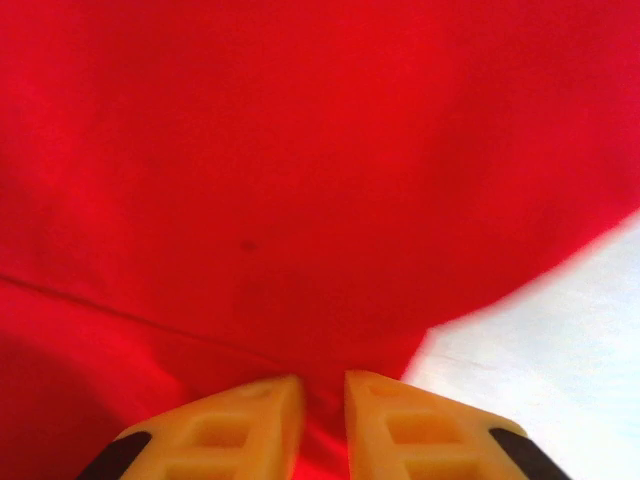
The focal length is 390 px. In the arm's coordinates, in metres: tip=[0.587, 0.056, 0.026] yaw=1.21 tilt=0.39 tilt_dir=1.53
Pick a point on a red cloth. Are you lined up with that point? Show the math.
Red cloth: pixel (265, 187)
Going straight down, the gripper lands at: (317, 389)
Error right in the picture ≈ -0.007 m
Error up in the picture ≈ 0.048 m
Picture right, in the arm's axes = (cos(yaw), sin(yaw)) = (cos(1.21), sin(1.21)) = (0.353, 0.936)
Picture up, in the arm's axes = (-sin(yaw), cos(yaw)) = (-0.936, 0.353)
Move = error right · picture right + error up · picture up = -0.007 · (0.353, 0.936) + 0.048 · (-0.936, 0.353) = (-0.047, 0.010) m
Goal = tip + move = (0.587, 0.056) + (-0.047, 0.010) = (0.540, 0.066) m
Distance to move = √((-0.047)² + 0.010²) = 0.048 m
Lined up (within 0.02 m)? 0.048 ≥ 0.02, so no
